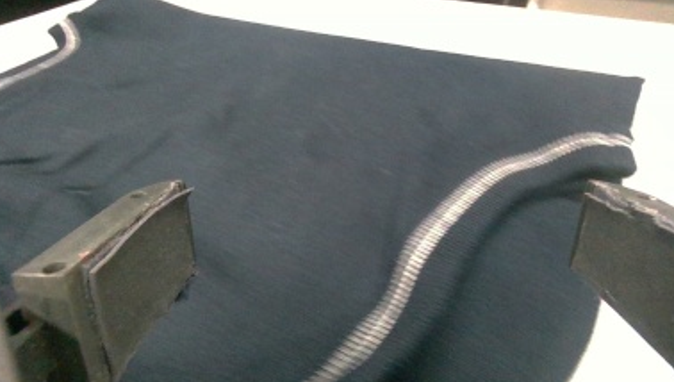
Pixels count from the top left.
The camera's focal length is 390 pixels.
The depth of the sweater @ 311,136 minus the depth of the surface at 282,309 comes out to 8.6 cm.
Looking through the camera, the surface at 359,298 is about 15.5 cm away.
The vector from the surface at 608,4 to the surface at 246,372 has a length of 172.2 cm.
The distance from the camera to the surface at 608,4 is 133.1 cm.
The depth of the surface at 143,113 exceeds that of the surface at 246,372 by 13.5 cm.
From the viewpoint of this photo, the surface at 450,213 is 17.8 cm away.
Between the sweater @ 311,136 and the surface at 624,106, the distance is 17.8 cm.
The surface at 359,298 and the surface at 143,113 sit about 21.0 cm from each other.
